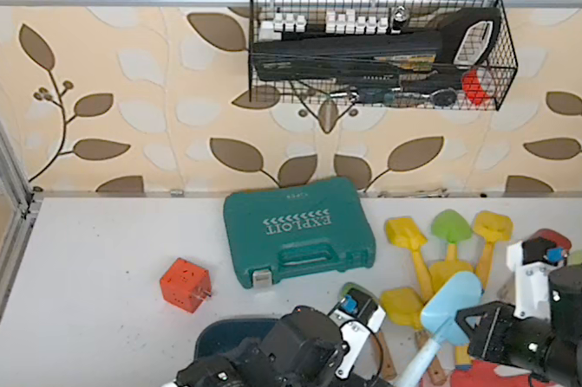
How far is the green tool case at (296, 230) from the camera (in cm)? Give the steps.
Edge pixels: (227, 241), (365, 218)
Real span ≈ 25.0 cm
Span in pixels = sqrt((365 - 227)^2 + (241 - 218)^2) = 140 px
Focal length ≈ 640 px
Depth = focal length * real span / span in pixels = 640 * 25.0 / 140 = 114.3 cm
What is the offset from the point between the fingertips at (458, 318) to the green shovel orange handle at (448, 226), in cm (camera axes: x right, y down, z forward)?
8.3, -13.4, 37.6
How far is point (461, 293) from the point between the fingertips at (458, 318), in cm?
3.3
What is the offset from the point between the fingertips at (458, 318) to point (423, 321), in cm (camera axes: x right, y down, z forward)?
-4.0, 0.6, 1.4
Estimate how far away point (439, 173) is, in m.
1.226
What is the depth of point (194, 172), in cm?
122.4
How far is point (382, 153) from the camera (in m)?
1.199
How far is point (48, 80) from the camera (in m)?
1.073
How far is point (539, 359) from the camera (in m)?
0.663
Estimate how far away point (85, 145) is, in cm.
116.9
